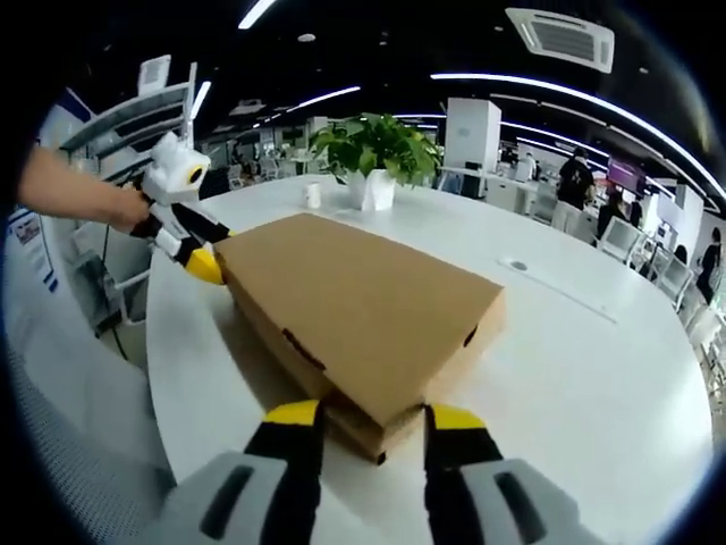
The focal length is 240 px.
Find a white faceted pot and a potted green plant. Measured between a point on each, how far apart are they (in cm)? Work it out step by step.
White faceted pot: pixel (371, 193), depth ≈ 64.8 cm
Potted green plant: pixel (377, 153), depth ≈ 55.4 cm
Difference across the image ≈ 8.1 cm
Depth difference = 64.8 − 55.4 = 9.4 cm
Total distance = √(difference across the image² + depth difference²) = √(8.1² + 9.4²) = 12.4 cm
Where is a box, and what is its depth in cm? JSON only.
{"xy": [377, 324], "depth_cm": 12.8}
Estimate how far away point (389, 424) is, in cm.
8.5
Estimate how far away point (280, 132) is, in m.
5.350
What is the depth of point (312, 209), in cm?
70.6
